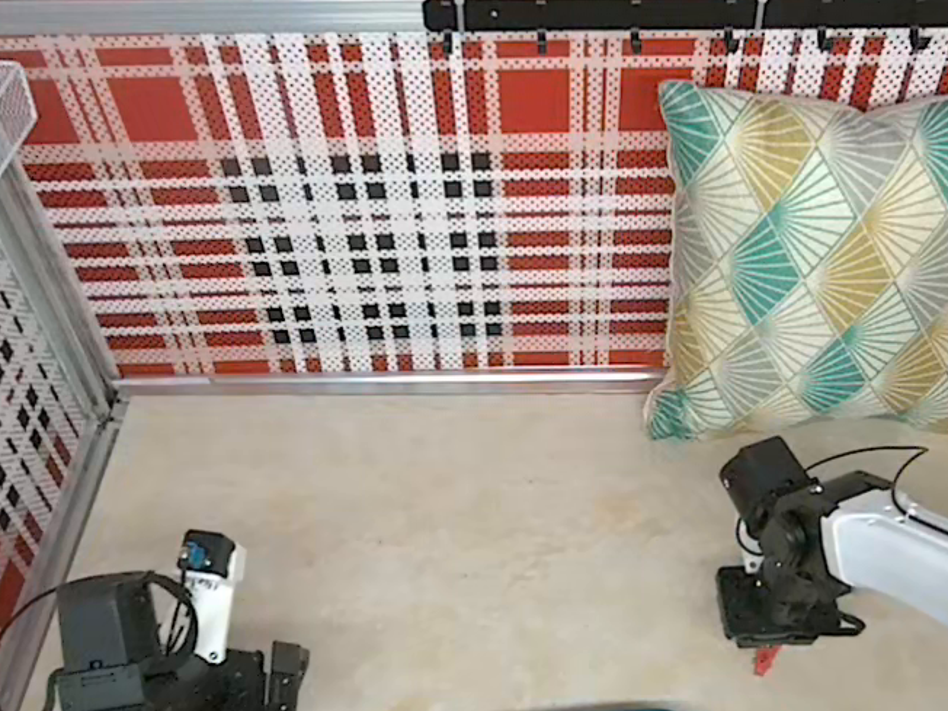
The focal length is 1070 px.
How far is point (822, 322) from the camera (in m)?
1.008
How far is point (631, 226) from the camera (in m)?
1.142
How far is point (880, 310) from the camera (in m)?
0.993
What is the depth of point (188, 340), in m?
1.261
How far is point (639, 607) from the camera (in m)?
1.058
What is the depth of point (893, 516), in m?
0.712
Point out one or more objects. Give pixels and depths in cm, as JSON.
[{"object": "geometric patterned pillow", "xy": [881, 263], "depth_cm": 95.6}]
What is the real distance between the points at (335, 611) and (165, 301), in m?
0.434
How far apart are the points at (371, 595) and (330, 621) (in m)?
0.047
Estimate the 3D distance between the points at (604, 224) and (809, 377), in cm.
27.8
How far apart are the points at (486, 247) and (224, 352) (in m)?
0.351
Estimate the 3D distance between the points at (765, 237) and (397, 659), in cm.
51.4
